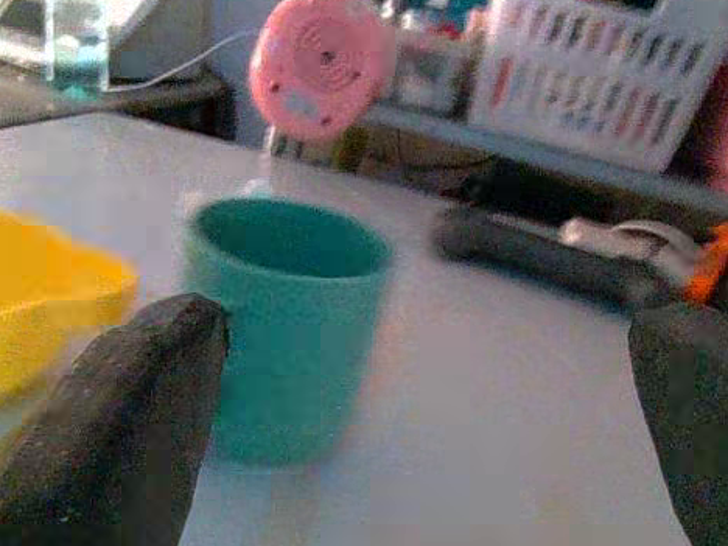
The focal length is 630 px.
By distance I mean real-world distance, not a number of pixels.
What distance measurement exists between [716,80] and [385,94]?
338 mm

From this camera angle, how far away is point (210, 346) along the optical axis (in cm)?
9.2

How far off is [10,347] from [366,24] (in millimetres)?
510

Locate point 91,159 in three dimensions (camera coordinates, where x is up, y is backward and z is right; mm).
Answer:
(102, -569, -245)

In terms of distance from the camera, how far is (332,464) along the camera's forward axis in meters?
0.263

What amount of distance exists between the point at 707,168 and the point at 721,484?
687 mm

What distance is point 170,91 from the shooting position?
2.898 ft

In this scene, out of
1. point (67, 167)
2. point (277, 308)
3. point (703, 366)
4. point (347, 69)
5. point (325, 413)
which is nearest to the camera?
point (703, 366)

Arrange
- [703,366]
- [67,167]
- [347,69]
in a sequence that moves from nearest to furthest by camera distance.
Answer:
[703,366] → [67,167] → [347,69]

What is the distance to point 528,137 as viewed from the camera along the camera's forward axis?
0.655m

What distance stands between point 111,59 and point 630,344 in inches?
33.41

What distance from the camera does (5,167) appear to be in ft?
1.667

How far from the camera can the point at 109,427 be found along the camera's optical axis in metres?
0.063

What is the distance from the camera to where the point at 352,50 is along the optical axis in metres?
0.636

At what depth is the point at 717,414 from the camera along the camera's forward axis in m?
0.075

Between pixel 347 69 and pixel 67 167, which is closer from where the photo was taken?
pixel 67 167

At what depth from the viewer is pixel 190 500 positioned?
0.284ft

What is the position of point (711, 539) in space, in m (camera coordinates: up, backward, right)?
(-0.034, -0.078, 0.044)

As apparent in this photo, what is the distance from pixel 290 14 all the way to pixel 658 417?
599mm

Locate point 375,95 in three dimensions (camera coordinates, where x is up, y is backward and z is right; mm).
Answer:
(187, -668, 12)

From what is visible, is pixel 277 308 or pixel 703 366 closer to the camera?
pixel 703 366

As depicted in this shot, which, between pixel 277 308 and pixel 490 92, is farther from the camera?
pixel 490 92

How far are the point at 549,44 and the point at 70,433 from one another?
637 mm
